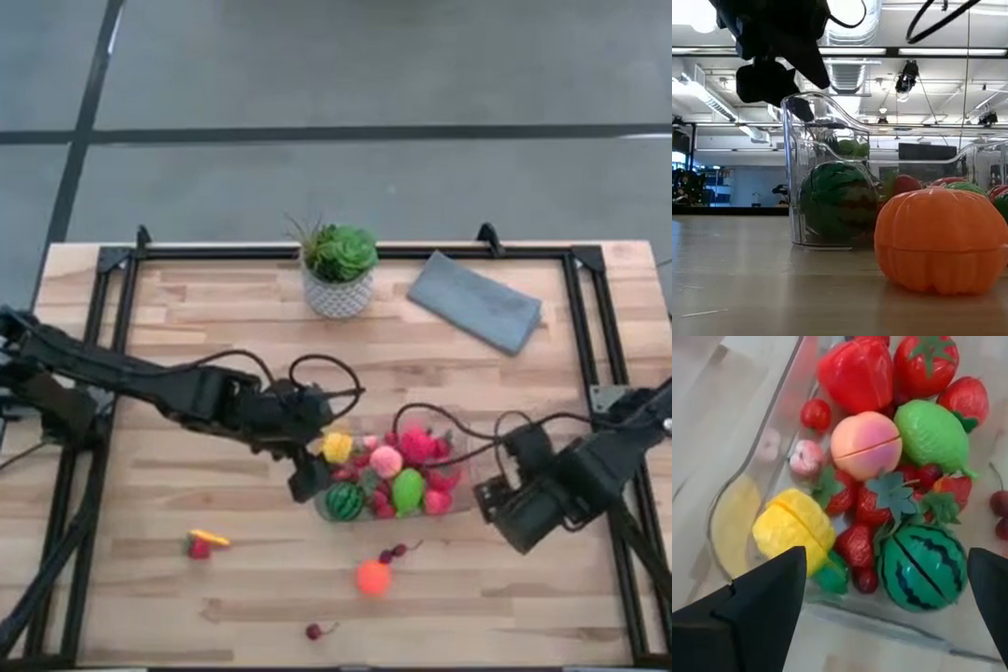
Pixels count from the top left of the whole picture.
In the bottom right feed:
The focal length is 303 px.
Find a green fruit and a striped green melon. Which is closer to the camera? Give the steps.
Green fruit: at (932, 434), depth ≈ 22.9 cm
Striped green melon: at (922, 567), depth ≈ 18.7 cm
Compare the depths: 18.7 < 22.9
Closer to the camera: striped green melon
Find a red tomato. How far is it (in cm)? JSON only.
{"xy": [927, 362], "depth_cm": 24.0}
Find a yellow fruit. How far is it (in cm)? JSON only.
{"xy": [792, 527], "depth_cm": 18.5}
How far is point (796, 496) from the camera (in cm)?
19.5
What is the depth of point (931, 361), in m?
0.240
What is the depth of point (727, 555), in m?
0.214
